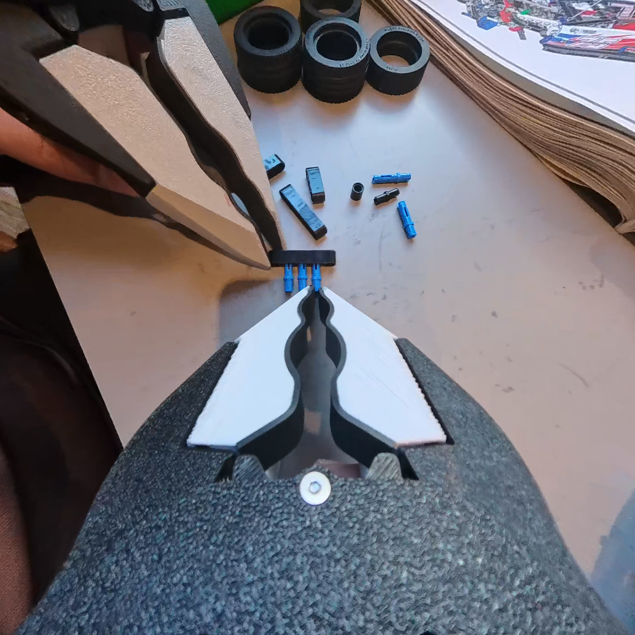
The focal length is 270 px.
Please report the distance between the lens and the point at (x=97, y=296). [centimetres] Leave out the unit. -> 15.2
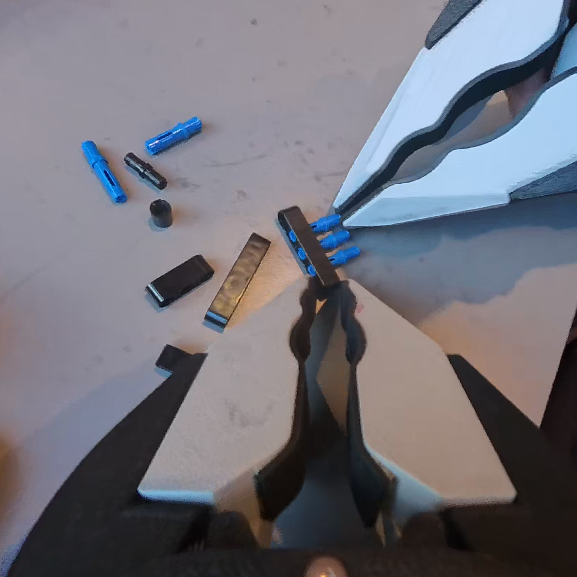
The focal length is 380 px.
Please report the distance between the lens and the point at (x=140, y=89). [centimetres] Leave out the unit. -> 16.9
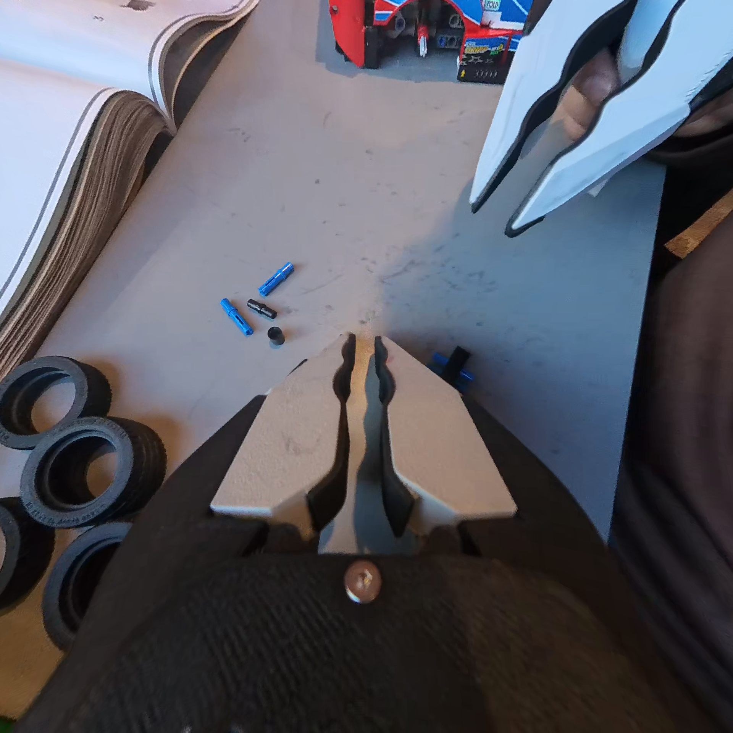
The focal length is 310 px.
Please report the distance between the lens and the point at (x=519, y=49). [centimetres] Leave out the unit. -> 12.4
